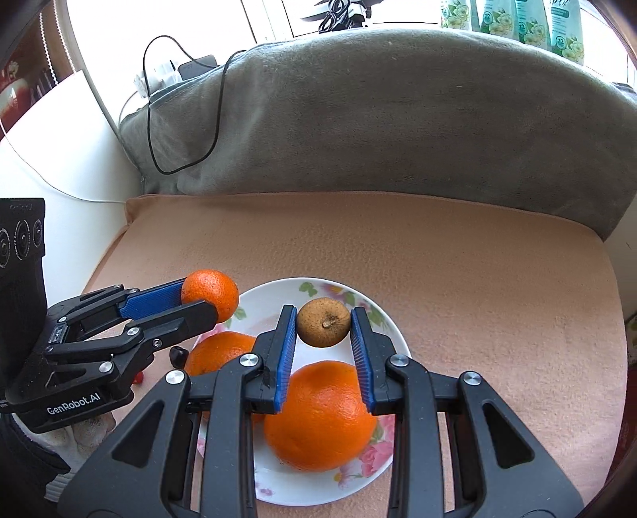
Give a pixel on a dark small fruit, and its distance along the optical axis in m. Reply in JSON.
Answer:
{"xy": [178, 355], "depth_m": 0.196}

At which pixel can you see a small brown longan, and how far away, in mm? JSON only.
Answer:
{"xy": [323, 322], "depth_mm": 108}

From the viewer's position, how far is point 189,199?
39.5cm

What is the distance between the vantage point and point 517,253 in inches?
7.18

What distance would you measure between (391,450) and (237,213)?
323mm

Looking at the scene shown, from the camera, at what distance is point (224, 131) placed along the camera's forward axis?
0.251 metres

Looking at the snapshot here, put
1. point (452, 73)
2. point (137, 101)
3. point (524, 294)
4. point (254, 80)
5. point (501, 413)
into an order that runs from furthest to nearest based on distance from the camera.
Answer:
point (137, 101) → point (254, 80) → point (524, 294) → point (452, 73) → point (501, 413)

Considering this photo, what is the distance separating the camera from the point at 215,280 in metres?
0.133

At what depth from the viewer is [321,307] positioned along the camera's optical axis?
0.112m

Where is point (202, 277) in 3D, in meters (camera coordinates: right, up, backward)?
(-0.069, -0.016, -0.133)

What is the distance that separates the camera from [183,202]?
39.6 centimetres

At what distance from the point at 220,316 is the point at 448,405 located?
4.82 inches

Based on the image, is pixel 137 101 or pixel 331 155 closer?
pixel 331 155

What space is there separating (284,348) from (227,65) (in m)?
0.283

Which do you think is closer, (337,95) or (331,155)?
(337,95)

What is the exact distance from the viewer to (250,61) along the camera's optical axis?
0.602ft

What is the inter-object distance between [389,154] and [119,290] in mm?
259

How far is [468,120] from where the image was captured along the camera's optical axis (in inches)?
6.21

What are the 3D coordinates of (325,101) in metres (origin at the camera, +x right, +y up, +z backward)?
(0.005, 0.131, -0.187)

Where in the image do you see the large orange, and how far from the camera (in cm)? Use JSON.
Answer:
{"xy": [318, 414], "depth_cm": 10.3}
